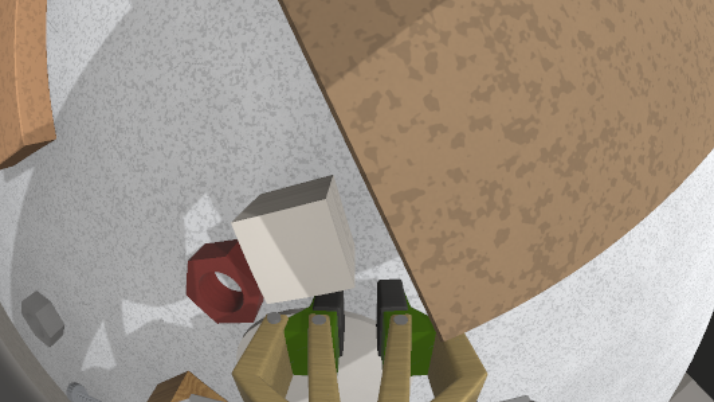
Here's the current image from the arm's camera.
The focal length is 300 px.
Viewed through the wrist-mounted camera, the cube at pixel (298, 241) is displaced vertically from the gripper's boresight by 1.6 in up.
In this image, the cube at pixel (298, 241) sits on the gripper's left.
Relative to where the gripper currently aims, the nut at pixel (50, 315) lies 9.5 in to the left and 2.3 in down.
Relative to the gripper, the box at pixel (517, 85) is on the right.
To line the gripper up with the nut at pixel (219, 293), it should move 2.5 in to the left and 0.0 in up.
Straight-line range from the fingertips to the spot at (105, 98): 5.9 in.
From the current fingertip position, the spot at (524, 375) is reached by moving 4.2 in to the right, 3.2 in down and 0.3 in forward.
